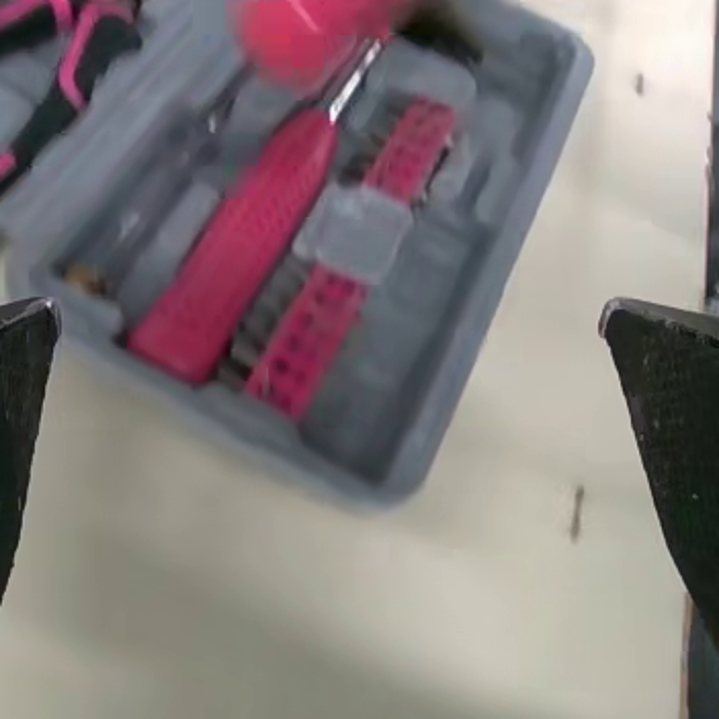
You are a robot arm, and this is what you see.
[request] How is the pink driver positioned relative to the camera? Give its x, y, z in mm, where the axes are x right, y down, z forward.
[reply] [-5, -6, 221]
